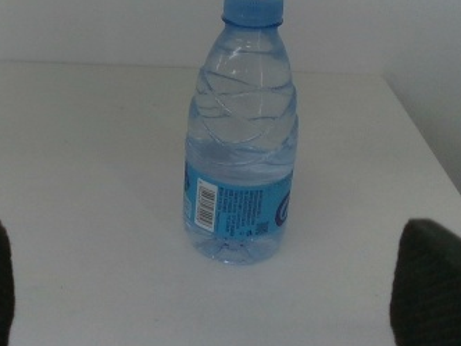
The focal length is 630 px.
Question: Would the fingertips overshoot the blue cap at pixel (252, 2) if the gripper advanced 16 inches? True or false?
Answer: true

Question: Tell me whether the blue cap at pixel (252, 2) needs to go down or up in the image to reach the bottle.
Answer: down

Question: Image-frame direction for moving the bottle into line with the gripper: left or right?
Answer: left

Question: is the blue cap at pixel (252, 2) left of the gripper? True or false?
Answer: false

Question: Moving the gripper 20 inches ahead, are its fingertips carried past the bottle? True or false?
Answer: true

